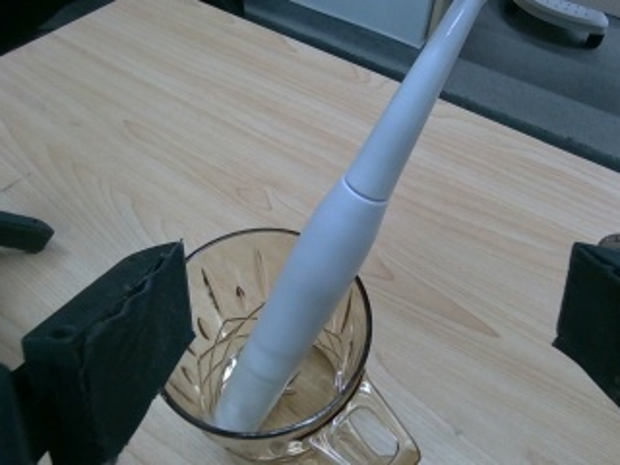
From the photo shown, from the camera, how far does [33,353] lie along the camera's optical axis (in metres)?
0.06

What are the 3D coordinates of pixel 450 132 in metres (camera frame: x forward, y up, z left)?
(0.347, 0.084, -0.118)

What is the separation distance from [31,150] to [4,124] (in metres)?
0.04

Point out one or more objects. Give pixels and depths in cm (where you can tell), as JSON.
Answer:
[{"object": "amber glass mug", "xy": [210, 320]}, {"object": "white toothbrush", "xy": [365, 194], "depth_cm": 12.3}, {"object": "wooden table", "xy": [123, 117], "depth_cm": 35.5}]

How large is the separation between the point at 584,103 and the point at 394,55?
24.52 inches

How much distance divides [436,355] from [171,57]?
1.160ft

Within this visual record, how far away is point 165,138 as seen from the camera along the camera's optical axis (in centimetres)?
34.0

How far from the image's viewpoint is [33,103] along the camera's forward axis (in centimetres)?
36.5

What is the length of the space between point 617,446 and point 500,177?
0.626 feet

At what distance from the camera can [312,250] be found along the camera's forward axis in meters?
0.14

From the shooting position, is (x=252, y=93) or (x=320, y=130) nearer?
(x=320, y=130)

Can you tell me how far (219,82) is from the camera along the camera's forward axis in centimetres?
38.2

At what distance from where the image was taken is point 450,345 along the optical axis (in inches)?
9.56

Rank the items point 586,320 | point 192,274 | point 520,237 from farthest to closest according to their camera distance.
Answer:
point 520,237 → point 192,274 → point 586,320

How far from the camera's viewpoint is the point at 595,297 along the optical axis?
7.5 cm

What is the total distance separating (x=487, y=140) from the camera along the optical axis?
342 millimetres

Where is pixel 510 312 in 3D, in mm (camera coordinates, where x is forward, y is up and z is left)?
(254, -50, -125)
